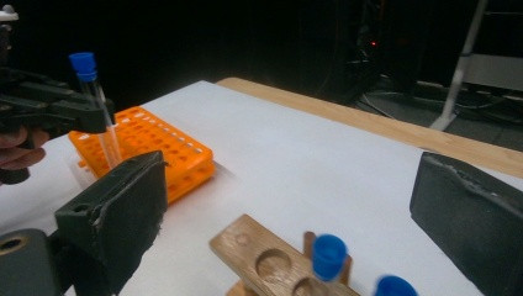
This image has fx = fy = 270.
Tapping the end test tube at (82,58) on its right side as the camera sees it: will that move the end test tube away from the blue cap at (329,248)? Yes.
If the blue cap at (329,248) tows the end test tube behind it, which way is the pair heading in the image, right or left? Right.
